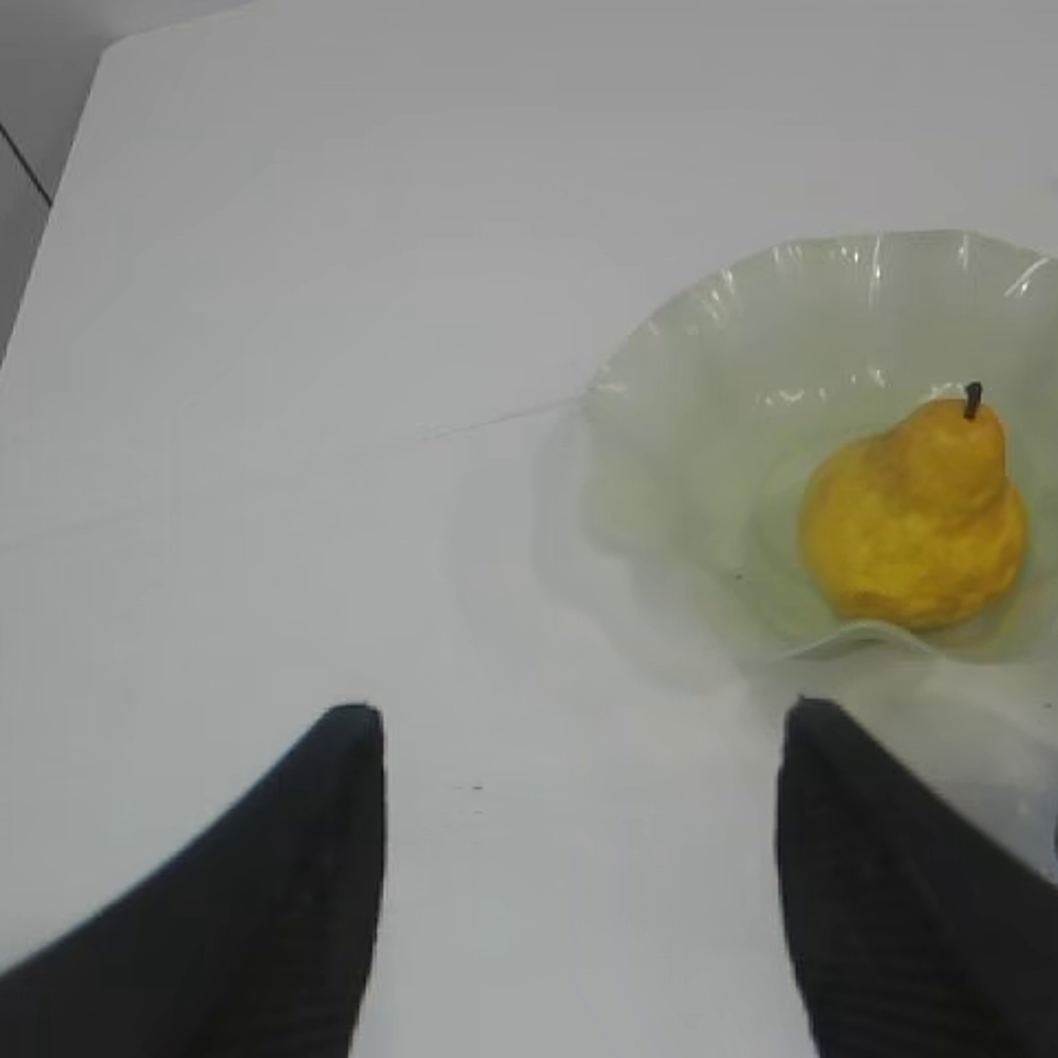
With x increasing rightward, is the step dx from the image centre to the yellow pear positive?
(A) yes
(B) no
A
In normalised coordinates running from -1 at the left edge to +1 at the right edge, is the yellow pear's horizontal coordinate negative or positive?
(A) negative
(B) positive
B
If this photo were rotated 180 degrees, would the pale green plate seen at (805, 347) end up left of centre?
(A) yes
(B) no
A
